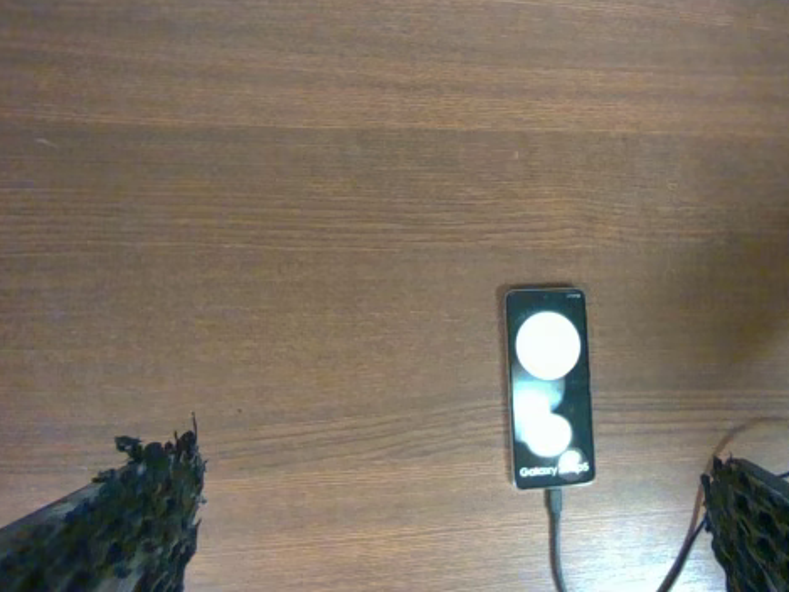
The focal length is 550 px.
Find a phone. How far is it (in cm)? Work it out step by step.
Position in the image: (552, 439)
Opposite edges: (545, 288), (554, 485)
Apparent size = √((554 − 545)² + (485 − 288)²) = 197 px
True size ≈ 16.4 cm
Depth = focal length × true size / apparent size = 550 × 16.4 / 197 = 45.8 cm
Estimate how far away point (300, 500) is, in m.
0.424
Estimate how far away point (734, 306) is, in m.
0.503
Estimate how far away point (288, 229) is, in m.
0.444
